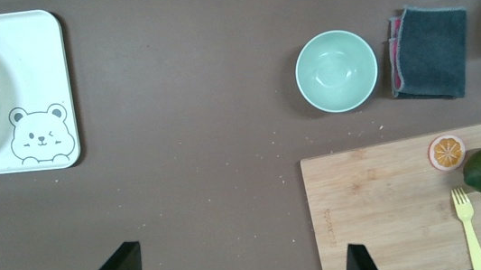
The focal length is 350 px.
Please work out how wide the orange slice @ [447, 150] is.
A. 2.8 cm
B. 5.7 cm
B.
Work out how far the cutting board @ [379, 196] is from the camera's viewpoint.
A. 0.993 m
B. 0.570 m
B.
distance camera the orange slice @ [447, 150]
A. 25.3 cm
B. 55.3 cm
B.
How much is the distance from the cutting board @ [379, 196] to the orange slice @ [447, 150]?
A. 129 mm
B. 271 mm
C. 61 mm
A.
